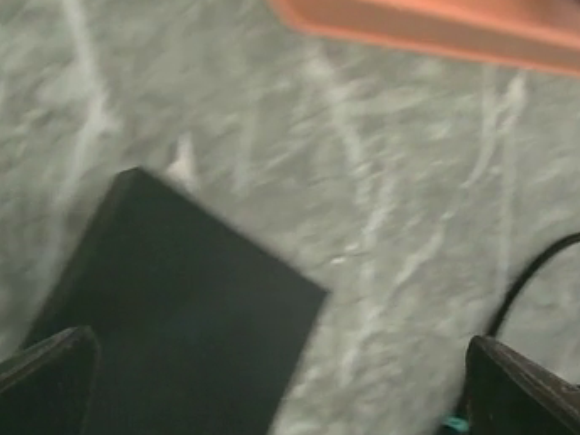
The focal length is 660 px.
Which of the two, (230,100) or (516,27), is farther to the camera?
(516,27)

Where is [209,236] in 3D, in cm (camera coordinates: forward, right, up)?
(25.3, -3.0, -0.8)

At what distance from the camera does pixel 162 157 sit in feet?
0.892

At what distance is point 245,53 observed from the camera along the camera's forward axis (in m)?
0.298

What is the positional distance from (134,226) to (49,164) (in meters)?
0.041

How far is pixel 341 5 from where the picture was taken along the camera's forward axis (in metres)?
0.298

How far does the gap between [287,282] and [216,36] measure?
110 millimetres

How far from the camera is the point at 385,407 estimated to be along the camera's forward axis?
1.090 feet

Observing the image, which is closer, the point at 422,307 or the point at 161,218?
the point at 161,218

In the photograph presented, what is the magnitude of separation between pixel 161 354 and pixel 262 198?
0.296 feet

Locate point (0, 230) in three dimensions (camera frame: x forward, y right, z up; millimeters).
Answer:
(234, -102, -5)

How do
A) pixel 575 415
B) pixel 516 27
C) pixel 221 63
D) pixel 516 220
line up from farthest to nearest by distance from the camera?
1. pixel 516 220
2. pixel 516 27
3. pixel 221 63
4. pixel 575 415

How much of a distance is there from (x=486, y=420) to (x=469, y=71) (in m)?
0.293

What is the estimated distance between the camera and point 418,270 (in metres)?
0.352

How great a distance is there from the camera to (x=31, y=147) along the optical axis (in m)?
0.243

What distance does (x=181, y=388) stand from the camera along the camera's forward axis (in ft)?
0.793

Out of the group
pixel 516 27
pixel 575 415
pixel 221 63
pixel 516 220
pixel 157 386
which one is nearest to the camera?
pixel 575 415

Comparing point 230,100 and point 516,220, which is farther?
point 516,220

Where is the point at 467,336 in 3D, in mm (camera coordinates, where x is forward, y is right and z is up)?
(371, 102, -68)

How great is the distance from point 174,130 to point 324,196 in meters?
0.081

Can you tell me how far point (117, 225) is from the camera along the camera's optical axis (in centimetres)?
23.3

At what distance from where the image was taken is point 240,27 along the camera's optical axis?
297 mm

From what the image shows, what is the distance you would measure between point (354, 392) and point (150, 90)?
170mm
